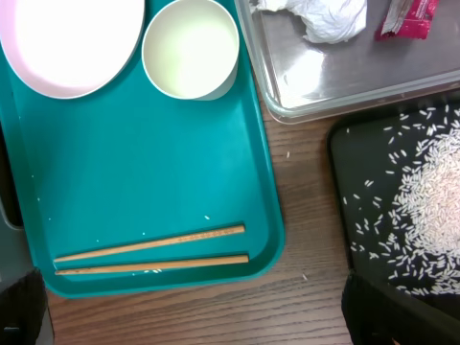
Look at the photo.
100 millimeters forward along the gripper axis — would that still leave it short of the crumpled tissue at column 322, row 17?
yes
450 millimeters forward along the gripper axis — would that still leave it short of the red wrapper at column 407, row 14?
no
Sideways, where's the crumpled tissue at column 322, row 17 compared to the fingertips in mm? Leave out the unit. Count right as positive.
103
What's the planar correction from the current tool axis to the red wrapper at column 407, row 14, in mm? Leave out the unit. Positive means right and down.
159, -82
